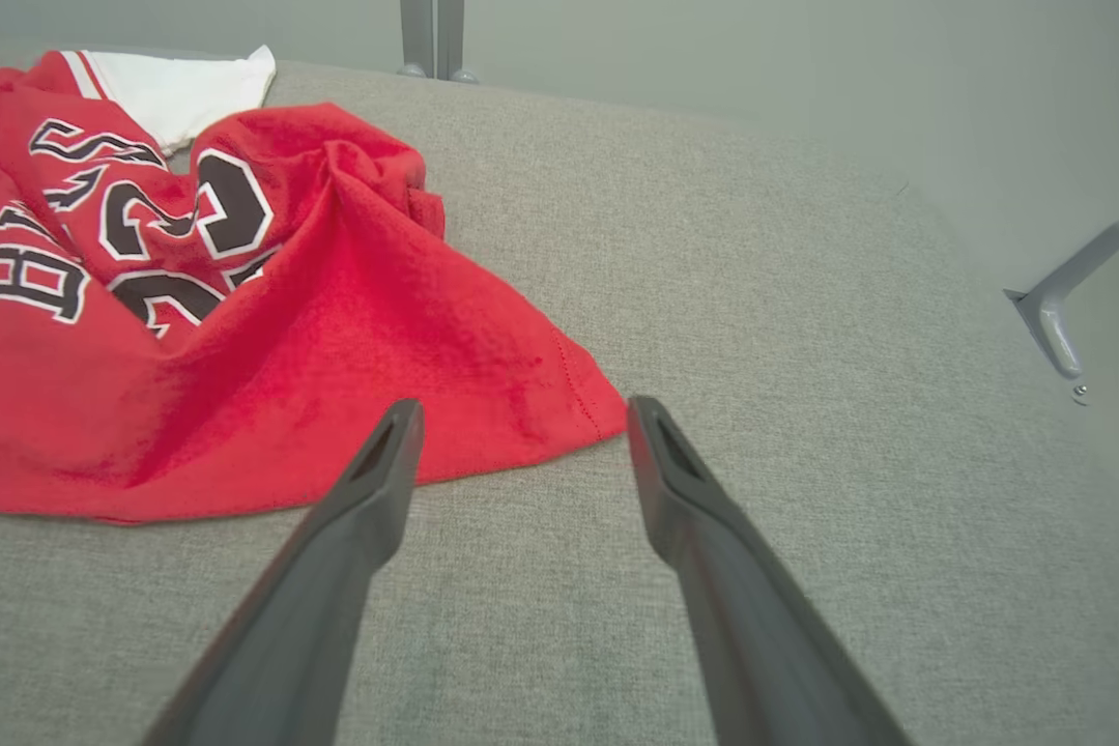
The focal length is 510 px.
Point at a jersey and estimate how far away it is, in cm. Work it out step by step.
Position in the image: (206, 363)
Opposite edges: (233, 112), (233, 514)
Size in pixels = 514 - 112 = 402 px
Physical size ~ 16.0 cm
Distance from the camera = focal length * physical size / size in pixels = 510 * 16.0 / 402 = 20.3 cm
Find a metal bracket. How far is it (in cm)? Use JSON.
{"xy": [1055, 311], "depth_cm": 77.2}
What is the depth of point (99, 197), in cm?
21.6
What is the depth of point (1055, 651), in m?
0.198
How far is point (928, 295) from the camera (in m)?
0.304
